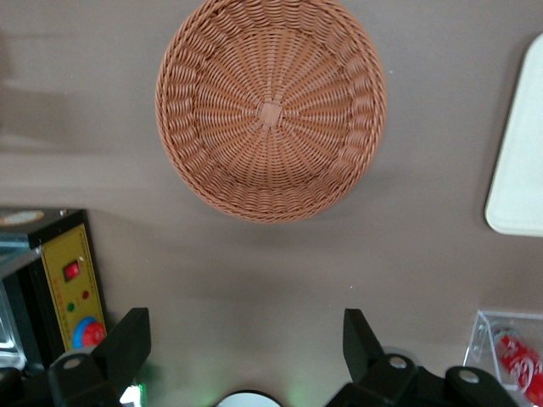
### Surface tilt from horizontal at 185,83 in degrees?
57

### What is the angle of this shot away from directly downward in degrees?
19

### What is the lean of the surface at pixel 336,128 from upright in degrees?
83

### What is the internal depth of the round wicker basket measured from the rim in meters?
0.048

